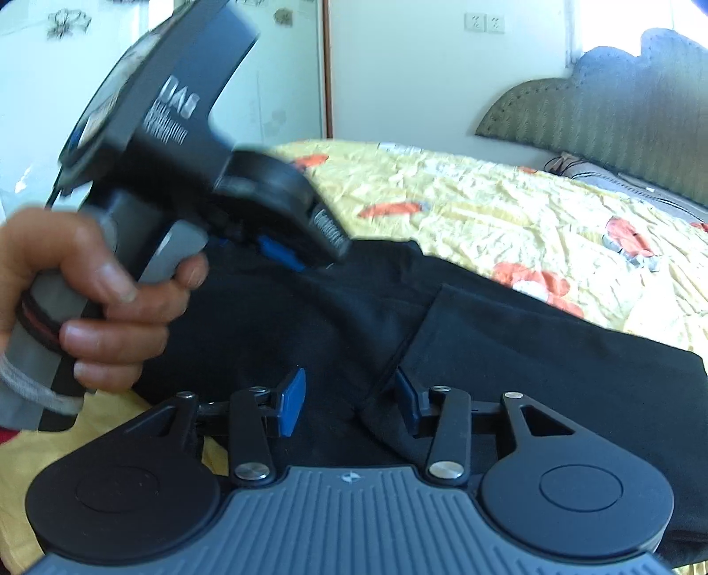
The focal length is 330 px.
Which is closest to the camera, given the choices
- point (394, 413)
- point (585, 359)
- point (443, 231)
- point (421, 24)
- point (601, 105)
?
point (394, 413)

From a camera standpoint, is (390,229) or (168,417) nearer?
(168,417)

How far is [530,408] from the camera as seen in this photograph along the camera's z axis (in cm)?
7.9

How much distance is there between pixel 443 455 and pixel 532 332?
0.595 feet

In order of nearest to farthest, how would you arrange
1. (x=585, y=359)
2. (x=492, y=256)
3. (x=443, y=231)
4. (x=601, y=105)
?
1. (x=585, y=359)
2. (x=492, y=256)
3. (x=443, y=231)
4. (x=601, y=105)

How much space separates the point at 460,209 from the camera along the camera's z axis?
410mm

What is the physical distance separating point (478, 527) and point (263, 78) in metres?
1.458

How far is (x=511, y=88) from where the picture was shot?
105.2cm

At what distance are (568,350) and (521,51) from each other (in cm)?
139.2

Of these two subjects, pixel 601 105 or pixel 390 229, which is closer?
pixel 390 229

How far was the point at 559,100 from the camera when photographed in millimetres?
945

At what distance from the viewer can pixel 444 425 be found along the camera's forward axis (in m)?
0.074

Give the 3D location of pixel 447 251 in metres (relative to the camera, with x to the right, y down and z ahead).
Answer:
(0.097, -0.046, 0.322)

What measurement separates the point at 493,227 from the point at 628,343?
21.6 cm

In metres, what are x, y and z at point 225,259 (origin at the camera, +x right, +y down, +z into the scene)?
(-0.115, -0.033, 0.287)

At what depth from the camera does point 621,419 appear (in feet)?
0.463

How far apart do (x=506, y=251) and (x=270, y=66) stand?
1.301 meters

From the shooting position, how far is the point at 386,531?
0.133ft

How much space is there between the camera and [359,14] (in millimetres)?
1152

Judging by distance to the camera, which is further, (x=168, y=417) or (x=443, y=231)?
(x=443, y=231)

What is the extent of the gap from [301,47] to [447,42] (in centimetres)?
66.5

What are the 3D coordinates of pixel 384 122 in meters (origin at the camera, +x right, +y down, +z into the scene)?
(0.157, -0.836, 1.435)

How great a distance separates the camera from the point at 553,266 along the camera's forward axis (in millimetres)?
294
